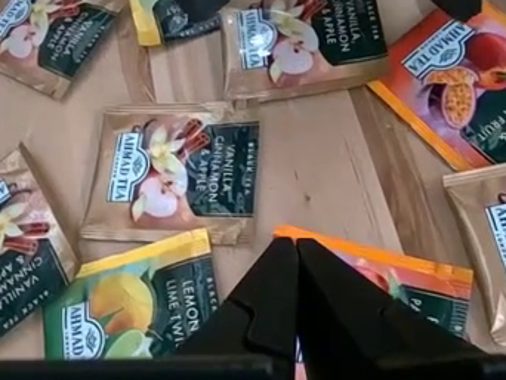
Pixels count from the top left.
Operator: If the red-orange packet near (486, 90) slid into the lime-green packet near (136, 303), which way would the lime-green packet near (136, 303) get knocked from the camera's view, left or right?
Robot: left
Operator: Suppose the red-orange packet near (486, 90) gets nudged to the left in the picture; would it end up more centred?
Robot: yes
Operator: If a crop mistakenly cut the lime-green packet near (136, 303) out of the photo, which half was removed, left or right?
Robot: left
